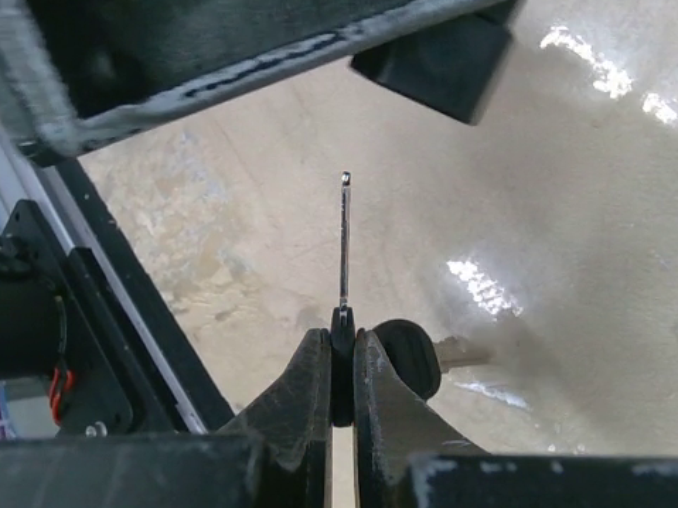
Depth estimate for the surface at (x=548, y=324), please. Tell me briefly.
Somewhere near 198 mm.

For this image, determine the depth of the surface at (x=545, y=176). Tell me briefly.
Roughly 202 mm.

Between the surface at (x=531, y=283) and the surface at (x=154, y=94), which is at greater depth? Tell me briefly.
The surface at (x=531, y=283) is farther.

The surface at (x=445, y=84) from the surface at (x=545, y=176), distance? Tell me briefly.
It comes to 122 mm.

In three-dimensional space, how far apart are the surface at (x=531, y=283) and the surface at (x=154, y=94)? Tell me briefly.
Roughly 162 mm.

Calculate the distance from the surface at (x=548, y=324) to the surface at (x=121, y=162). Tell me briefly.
Estimated: 279 mm.

